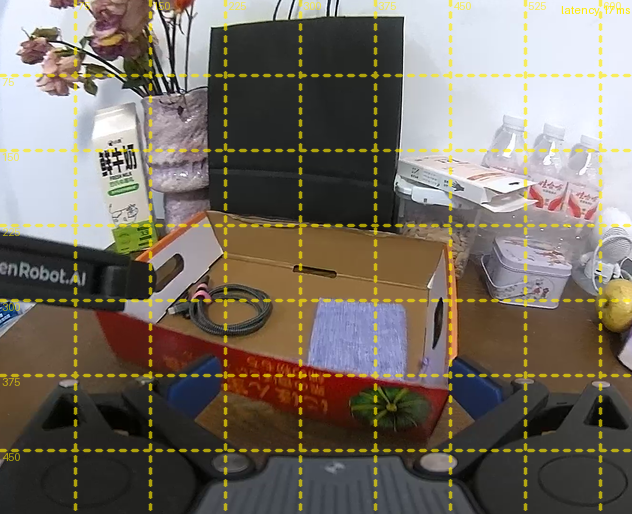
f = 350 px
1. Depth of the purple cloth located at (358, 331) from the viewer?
about 35.8 cm
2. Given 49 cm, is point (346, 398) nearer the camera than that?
yep
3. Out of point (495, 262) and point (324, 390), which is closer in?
point (324, 390)
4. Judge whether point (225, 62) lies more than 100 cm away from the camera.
nope
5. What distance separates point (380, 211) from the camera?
about 42.6 cm
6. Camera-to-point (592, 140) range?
about 36.8 cm
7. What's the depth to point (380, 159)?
about 39.6 cm
